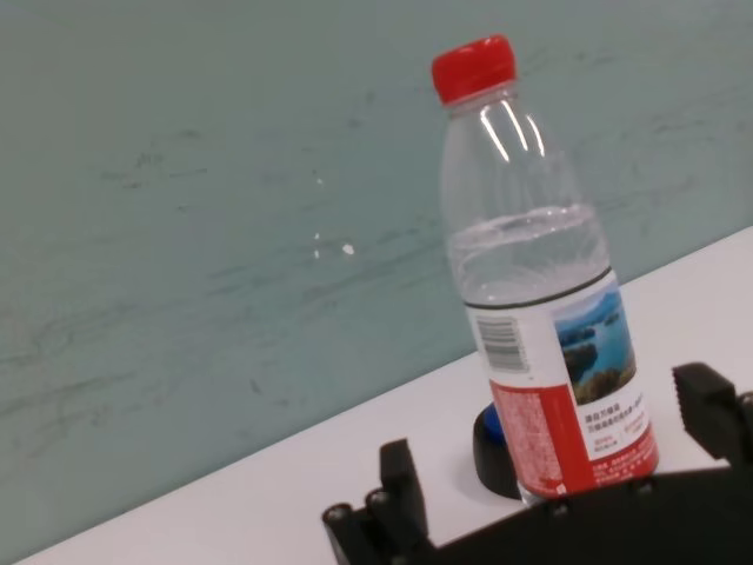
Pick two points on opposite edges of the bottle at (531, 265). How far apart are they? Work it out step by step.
Physical span ≈ 6.4 cm
Edges: (456, 284), (608, 247)
Span in the image = √((608 - 456)² + (284 - 247)²) = 156 px
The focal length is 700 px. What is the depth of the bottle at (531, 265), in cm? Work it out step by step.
Distance from the camera = focal length · physical span / span in the image = 700 · 6.4 / 156 = 28.7 cm
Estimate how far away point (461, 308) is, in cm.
61.8
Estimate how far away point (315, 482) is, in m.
0.483
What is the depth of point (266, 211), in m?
0.539
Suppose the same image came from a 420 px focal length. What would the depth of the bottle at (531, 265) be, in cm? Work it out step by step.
Distance from the camera = focal length · physical span / span in the image = 420 · 6.4 / 156 = 17.2 cm
